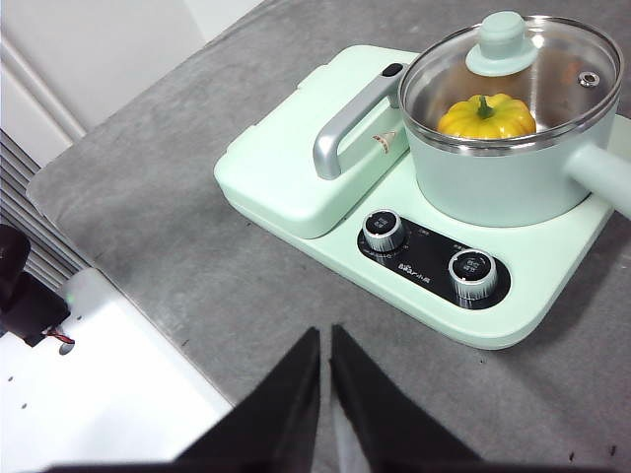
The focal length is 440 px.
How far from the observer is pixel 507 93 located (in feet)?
1.217

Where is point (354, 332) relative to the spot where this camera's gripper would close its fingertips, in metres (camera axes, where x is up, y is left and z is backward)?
(-0.059, -0.027, -0.280)

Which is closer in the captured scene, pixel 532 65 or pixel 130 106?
pixel 532 65

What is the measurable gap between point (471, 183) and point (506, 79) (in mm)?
98

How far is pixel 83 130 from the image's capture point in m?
1.323

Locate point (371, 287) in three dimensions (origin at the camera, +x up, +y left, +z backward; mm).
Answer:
(-44, -41, -376)

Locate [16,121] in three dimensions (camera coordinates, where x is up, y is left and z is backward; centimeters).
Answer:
(31.2, 84.2, -122.2)

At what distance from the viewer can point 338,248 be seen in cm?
39.9

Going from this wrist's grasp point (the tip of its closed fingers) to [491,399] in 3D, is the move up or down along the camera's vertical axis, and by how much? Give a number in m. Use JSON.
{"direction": "down", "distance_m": 0.093}

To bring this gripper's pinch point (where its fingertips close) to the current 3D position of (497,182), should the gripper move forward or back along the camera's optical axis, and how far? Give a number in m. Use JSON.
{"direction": "forward", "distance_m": 0.199}

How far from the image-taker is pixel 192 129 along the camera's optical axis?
2.347 feet

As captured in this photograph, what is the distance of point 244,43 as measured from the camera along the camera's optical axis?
863 millimetres

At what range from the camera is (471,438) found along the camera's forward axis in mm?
321

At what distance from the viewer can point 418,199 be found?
0.408m

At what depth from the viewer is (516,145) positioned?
29.6 centimetres

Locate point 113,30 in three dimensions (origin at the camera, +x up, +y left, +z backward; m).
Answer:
(0.560, 0.571, -1.218)

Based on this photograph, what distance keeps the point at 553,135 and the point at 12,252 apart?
0.512 m

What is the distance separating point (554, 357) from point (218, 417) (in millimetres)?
281

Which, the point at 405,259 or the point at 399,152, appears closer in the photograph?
the point at 405,259

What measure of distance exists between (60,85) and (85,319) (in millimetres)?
987

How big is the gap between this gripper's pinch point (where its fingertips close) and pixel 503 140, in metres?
0.230

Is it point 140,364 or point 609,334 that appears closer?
point 609,334

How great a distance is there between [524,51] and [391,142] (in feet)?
0.466

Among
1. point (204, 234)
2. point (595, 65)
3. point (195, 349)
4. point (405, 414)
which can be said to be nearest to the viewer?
point (405, 414)

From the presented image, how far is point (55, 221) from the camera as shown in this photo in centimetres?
67.0

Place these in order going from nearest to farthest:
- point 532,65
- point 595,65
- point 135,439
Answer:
point 595,65 → point 532,65 → point 135,439

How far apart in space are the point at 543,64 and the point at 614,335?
0.213m
